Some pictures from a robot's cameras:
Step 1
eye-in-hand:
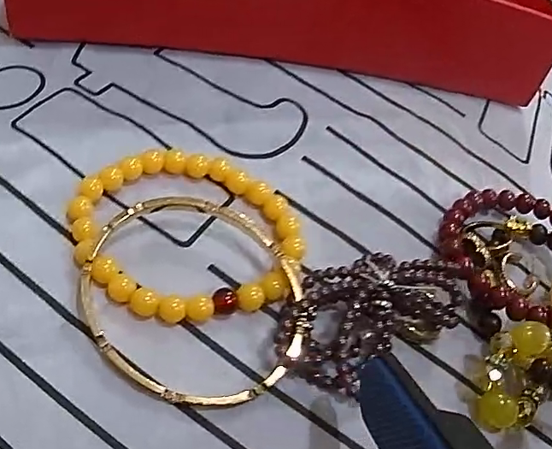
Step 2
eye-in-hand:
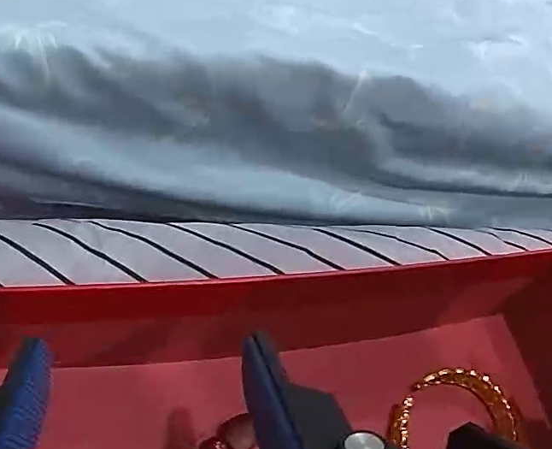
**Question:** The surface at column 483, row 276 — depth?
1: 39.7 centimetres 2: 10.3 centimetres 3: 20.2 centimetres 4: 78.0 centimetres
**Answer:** 3

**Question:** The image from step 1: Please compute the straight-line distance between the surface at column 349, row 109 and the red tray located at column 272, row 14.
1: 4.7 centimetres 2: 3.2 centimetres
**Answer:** 1

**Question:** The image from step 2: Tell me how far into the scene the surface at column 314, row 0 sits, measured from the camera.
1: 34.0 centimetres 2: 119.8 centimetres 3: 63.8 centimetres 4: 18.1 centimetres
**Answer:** 1

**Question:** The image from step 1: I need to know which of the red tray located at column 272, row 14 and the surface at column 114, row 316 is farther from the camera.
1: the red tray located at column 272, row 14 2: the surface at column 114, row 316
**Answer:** 1

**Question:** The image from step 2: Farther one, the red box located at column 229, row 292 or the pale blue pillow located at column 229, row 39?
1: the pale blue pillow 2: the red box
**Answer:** 1

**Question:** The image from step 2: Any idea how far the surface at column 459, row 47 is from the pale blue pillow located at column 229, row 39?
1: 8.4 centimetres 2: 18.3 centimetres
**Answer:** 2

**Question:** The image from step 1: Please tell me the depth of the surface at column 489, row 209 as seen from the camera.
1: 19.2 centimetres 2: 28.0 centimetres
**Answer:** 1

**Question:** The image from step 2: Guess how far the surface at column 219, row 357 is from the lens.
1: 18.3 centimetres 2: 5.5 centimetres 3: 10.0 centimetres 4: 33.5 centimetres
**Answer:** 1

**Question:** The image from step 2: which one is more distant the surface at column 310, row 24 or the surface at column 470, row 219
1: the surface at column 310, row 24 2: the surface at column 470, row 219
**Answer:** 2

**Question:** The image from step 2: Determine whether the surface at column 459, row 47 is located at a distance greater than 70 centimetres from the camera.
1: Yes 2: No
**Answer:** 2

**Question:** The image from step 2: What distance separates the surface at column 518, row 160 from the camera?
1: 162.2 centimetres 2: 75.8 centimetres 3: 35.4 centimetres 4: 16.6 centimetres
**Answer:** 3

